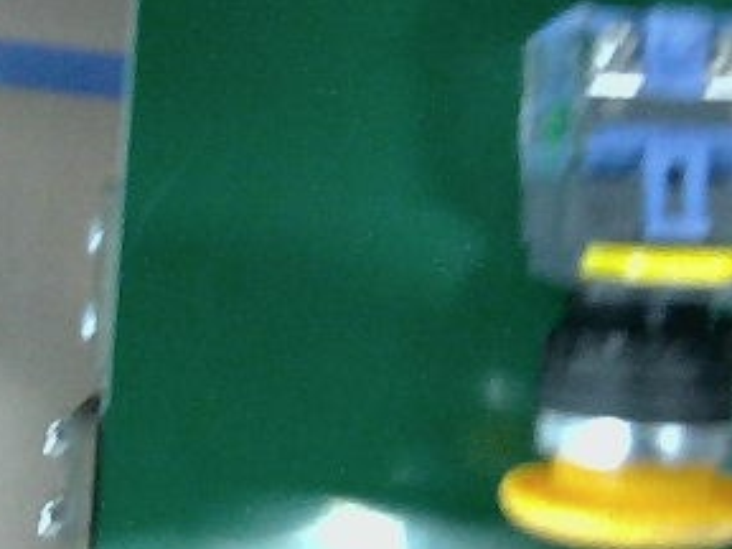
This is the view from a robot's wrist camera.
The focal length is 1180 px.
Please tell me the depth of the spot at pixel (334, 29) as seen from the camera. [mm]
Answer:
187 mm
Give me the range from the camera to the spot at pixel (202, 21). [mm]
Answer:
186 mm
Camera-to-spot at pixel (214, 542) range (mm)?
Answer:
194 mm
From this vantage point, how far off is the spot at pixel (90, 402) (mm)?
Answer:
197 mm
please estimate depth for the spot at pixel (512, 545)
[mm]
Answer:
197 mm
Please tell me the depth of the spot at pixel (349, 181) as seen from the camera. [mm]
Answer:
189 mm
